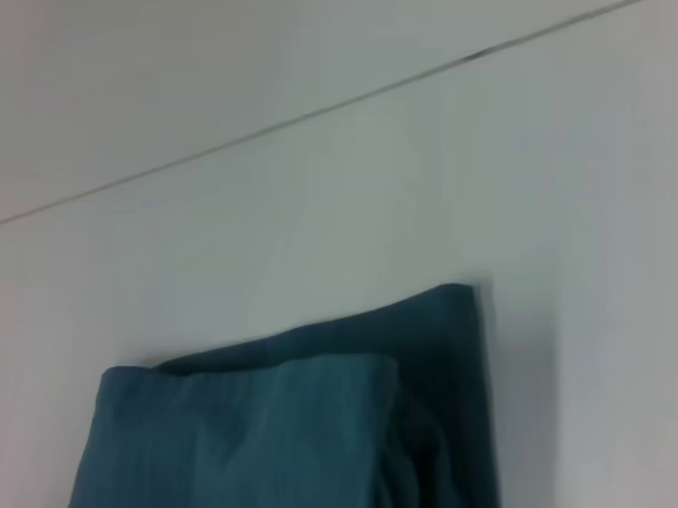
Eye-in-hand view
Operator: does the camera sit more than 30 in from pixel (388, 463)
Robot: No.
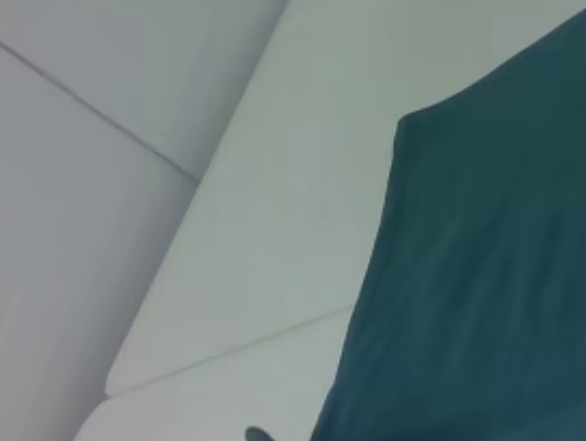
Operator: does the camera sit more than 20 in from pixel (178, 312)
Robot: Yes.
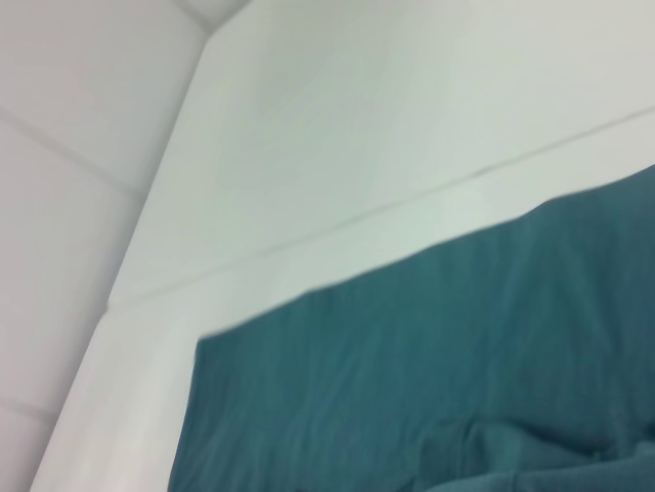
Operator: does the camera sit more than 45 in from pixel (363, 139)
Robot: No.
